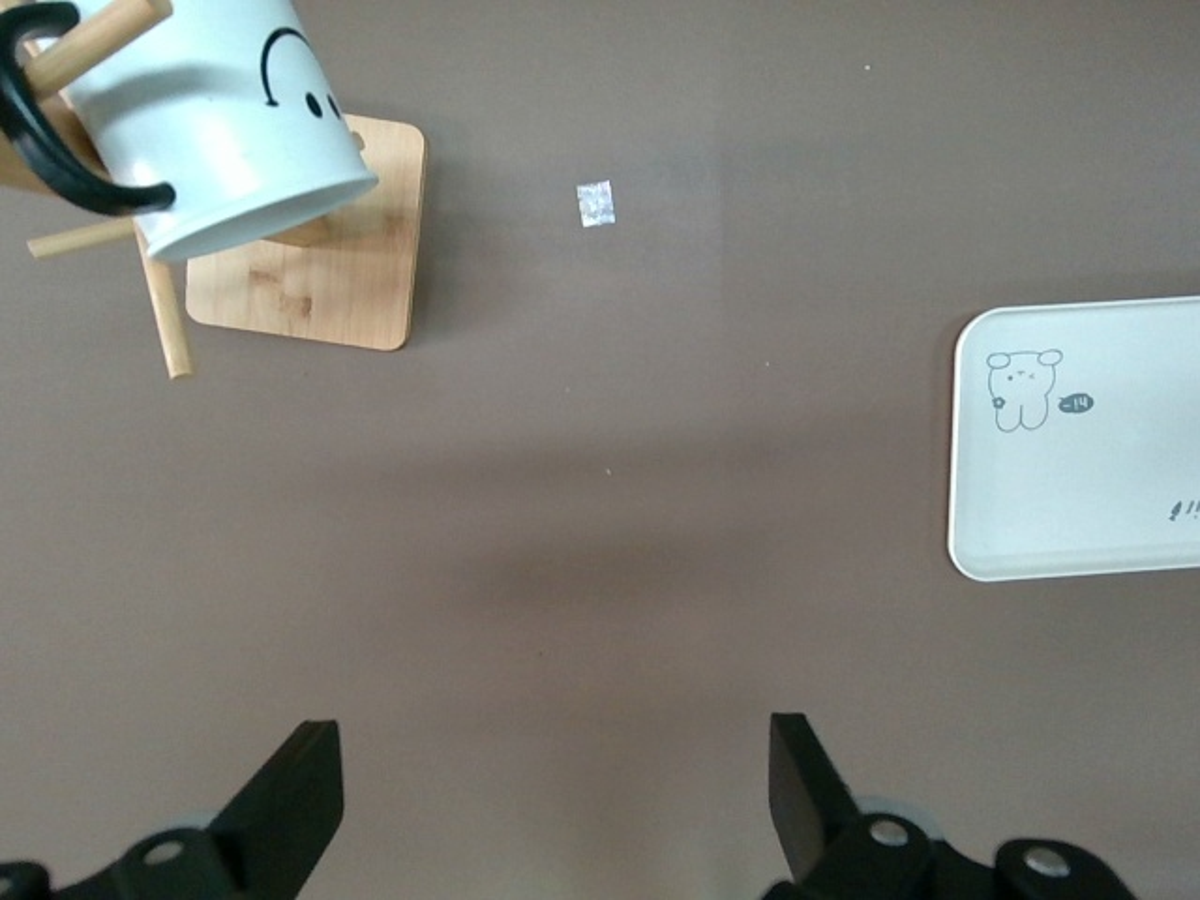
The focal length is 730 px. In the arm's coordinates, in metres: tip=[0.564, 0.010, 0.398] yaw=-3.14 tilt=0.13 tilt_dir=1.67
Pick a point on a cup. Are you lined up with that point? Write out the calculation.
Cup: pixel (216, 122)
Where the gripper would land: (585, 424)
Error right in the image ≈ -0.120 m
Error up in the image ≈ 0.158 m
Image right, in the arm's axes = (cos(yaw), sin(yaw)) = (cos(-3.14), sin(-3.14)) = (-1.000, -0.002)
Image up, in the arm's axes = (-sin(yaw), cos(yaw)) = (0.002, -1.000)
Move = error right × image right + error up × image up = -0.120 × (-1.000, -0.002) + 0.158 × (0.002, -1.000) = (0.120, -0.158) m
New position = tip + move = (0.564, 0.010) + (0.120, -0.158) = (0.684, -0.148) m
Distance to move = √(0.120² + (-0.158)²) = 0.198 m
Lined up (within 0.02 m)? 0.198 ≥ 0.02, so no
